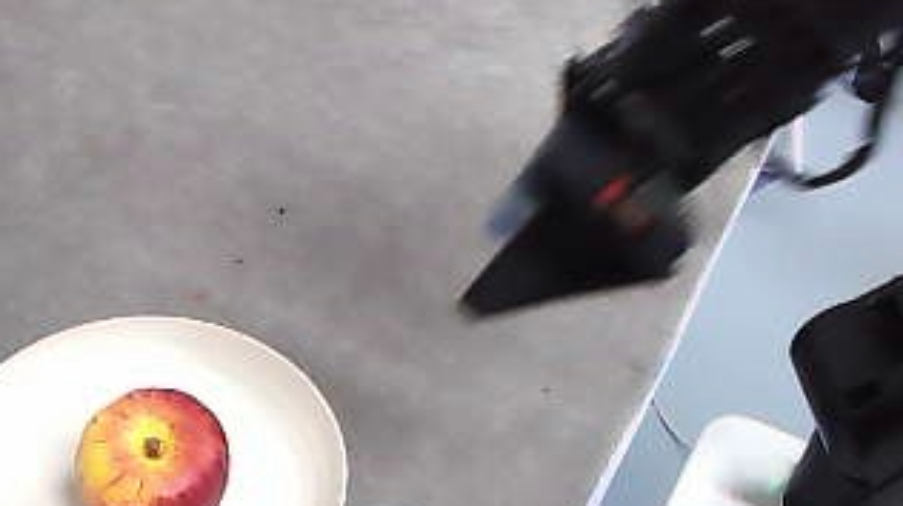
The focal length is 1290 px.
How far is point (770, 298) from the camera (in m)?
1.98
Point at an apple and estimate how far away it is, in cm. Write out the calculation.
Position in the image: (150, 450)
Endpoints: (75, 468), (227, 468)
Apparent size = 227 − 75 = 152 px
Physical size ≈ 7.0 cm
Depth = focal length × physical size / apparent size = 1290 × 7.0 / 152 = 59.4 cm
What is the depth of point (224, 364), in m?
0.70
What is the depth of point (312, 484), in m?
0.66
